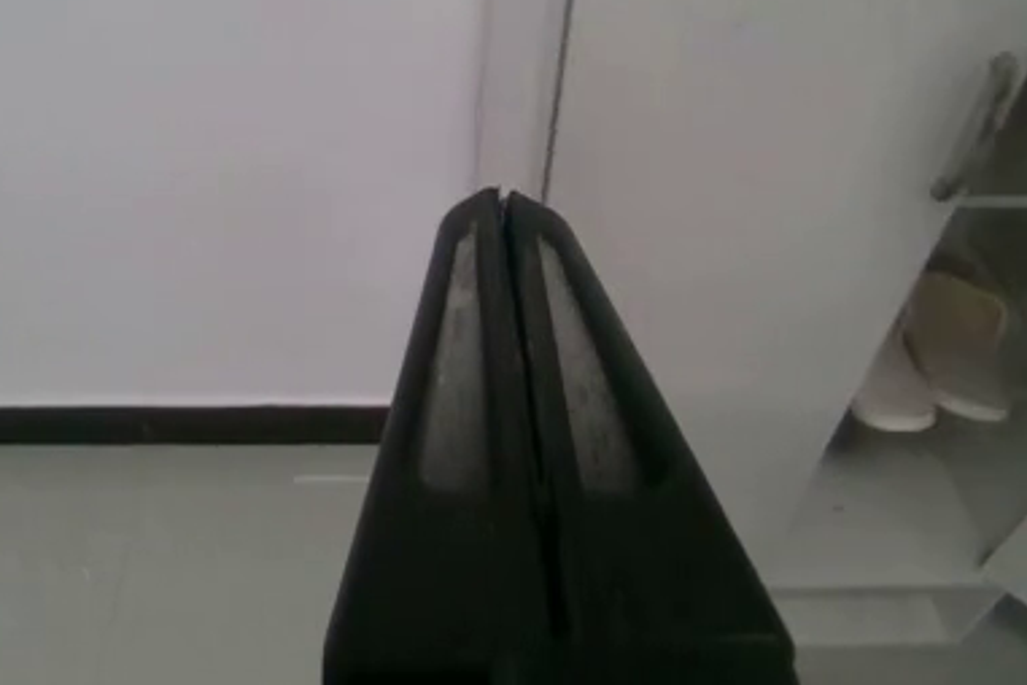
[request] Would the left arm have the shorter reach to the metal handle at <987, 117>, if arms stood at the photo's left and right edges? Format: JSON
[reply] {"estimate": "no"}
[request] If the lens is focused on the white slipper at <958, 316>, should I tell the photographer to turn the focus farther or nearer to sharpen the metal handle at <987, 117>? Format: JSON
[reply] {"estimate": "nearer"}
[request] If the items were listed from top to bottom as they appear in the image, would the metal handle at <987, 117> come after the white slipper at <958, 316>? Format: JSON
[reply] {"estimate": "no"}
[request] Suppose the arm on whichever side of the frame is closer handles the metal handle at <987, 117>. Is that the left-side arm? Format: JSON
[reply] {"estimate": "no"}
